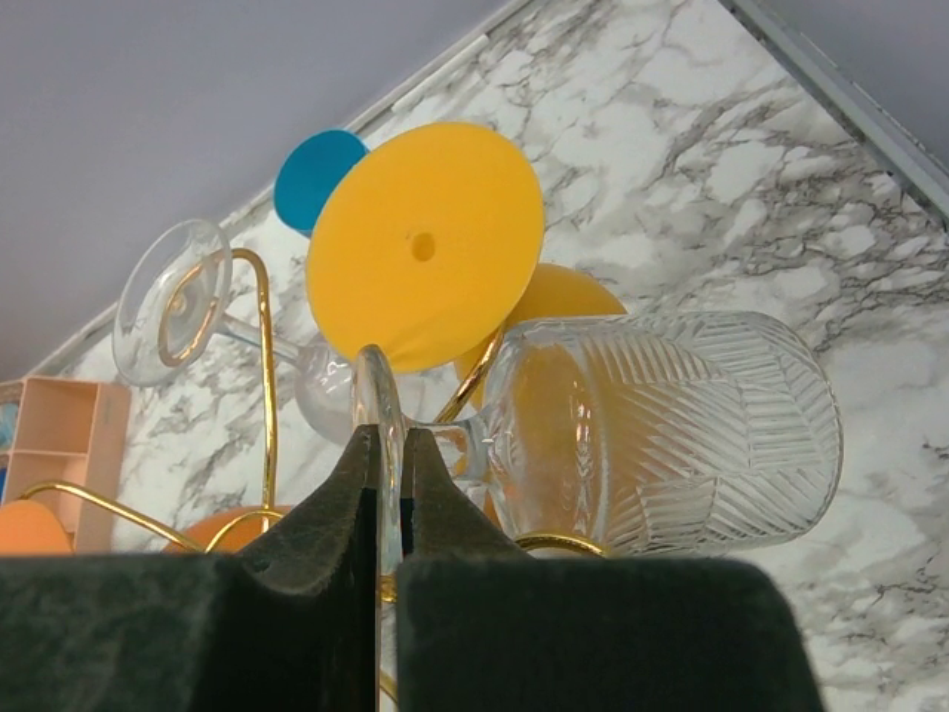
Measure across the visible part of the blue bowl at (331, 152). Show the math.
Actual size ≈ 8.0 cm
Opposite edges: (282, 220), (344, 131)
Size in pixels = √((344 − 282)² + (220 − 131)²) = 108 px
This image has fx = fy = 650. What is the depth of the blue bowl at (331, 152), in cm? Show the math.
Depth = focal length × actual size / size in pixels = 650 × 8.0 / 108 = 48.1 cm
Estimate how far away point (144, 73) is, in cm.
58.6
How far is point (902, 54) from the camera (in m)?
0.435
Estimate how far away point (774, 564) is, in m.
0.413
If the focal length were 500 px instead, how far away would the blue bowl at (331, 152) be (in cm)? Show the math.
Depth = focal length × actual size / size in pixels = 500 × 8.0 / 108 = 37.0 cm
